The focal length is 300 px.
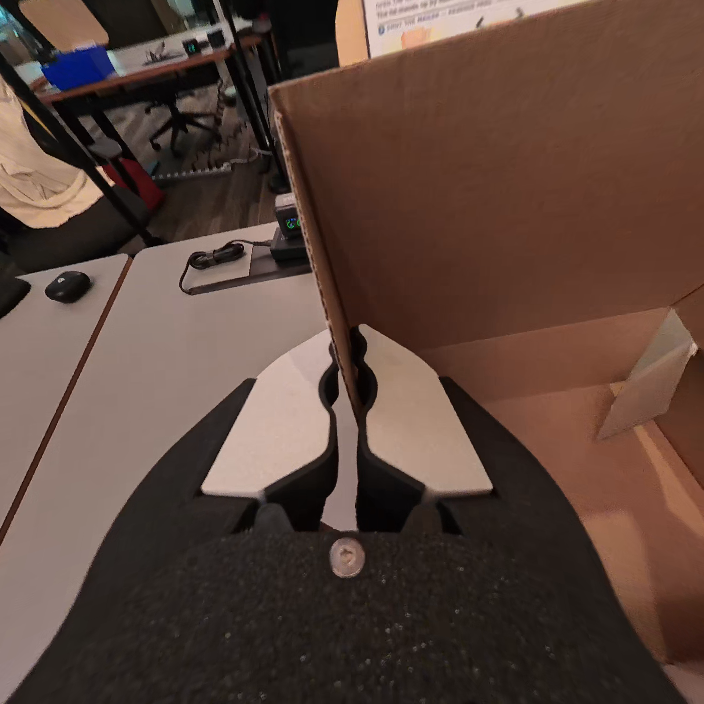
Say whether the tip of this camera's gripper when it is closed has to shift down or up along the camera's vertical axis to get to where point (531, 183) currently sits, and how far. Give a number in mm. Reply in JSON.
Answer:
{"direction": "up", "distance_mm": 68}

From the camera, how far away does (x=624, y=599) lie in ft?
0.802

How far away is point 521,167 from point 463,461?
0.130 meters

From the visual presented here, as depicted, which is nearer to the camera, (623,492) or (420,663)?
(420,663)

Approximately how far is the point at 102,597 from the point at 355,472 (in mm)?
309

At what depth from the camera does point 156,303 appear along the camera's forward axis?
552 mm

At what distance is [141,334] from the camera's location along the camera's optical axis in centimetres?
51.4

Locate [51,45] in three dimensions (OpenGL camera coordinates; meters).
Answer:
(-1.782, 1.816, -1.751)

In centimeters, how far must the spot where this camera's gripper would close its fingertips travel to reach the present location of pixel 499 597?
11.2

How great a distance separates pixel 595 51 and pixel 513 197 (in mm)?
51

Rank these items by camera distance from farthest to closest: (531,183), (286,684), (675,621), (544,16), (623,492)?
(623,492)
(675,621)
(531,183)
(544,16)
(286,684)

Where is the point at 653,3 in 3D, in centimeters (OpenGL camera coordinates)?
(9.2, 10.6, -9.0)

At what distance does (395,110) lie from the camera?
10.3cm

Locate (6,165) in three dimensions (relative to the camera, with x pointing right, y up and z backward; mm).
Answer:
(-1350, 730, -1154)

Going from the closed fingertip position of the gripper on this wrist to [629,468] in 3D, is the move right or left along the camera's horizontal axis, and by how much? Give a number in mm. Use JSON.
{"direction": "right", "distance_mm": 279}

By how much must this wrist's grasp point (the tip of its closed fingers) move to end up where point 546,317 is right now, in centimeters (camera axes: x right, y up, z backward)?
(17.0, 2.0, -11.3)

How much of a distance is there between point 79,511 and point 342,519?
1.082ft

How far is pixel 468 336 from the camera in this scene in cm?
27.0

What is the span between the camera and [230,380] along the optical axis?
0.433 metres

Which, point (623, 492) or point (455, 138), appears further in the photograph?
point (623, 492)

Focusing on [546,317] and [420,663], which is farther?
[546,317]

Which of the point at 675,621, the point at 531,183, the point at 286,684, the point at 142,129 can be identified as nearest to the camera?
the point at 286,684

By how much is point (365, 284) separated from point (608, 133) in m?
0.124

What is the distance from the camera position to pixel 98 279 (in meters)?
0.635

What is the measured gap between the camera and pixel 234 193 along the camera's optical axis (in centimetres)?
210.7

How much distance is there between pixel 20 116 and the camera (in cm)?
114.5

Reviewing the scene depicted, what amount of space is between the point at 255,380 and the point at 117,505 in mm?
408
